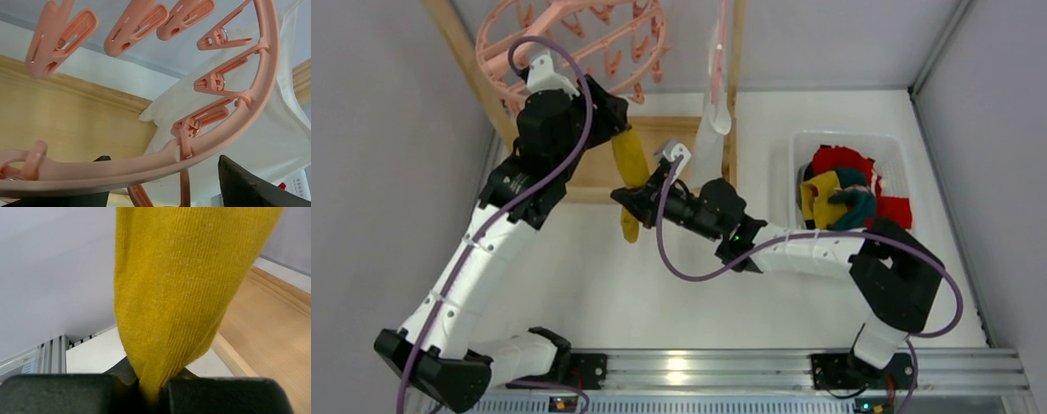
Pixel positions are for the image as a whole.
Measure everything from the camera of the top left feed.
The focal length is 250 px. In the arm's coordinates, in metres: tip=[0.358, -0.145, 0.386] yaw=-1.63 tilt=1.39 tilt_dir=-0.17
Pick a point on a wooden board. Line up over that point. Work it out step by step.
Wooden board: at (48, 116)
Spot straight below the gripper: (162, 161)
Gap right in the image ≈ -0.054 m
Gap up in the image ≈ 0.200 m
Image right, in the arm's axes = (cos(yaw), sin(yaw)) = (cos(-1.63), sin(-1.63)) = (-0.059, -0.998)
Image up, in the arm's axes = (-sin(yaw), cos(yaw)) = (0.998, -0.059)
Move = gap right × image right + gap up × image up = -0.054 × (-0.059, -0.998) + 0.200 × (0.998, -0.059) = (0.203, 0.042) m
Target = tip + move = (0.358, -0.145) + (0.203, 0.042) = (0.561, -0.103) m
Distance to move = √(0.203² + 0.042²) = 0.207 m
Lined up before the move (within 0.02 m)? 0.207 ≥ 0.02, so no
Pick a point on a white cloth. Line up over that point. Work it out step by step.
White cloth: at (260, 136)
Spot straight below the gripper: (162, 161)
Gap right in the image ≈ 0.166 m
Gap up in the image ≈ 0.082 m
Image right, in the arm's axes = (cos(yaw), sin(yaw)) = (cos(-1.63), sin(-1.63)) = (-0.059, -0.998)
Image up, in the arm's axes = (-sin(yaw), cos(yaw)) = (0.998, -0.059)
Move = gap right × image right + gap up × image up = 0.166 × (-0.059, -0.998) + 0.082 × (0.998, -0.059) = (0.072, -0.171) m
Target = tip + move = (0.358, -0.145) + (0.072, -0.171) = (0.430, -0.316) m
Distance to move = √(0.072² + (-0.171)²) = 0.186 m
Lined up before the move (within 0.02 m)? 0.186 ≥ 0.02, so no
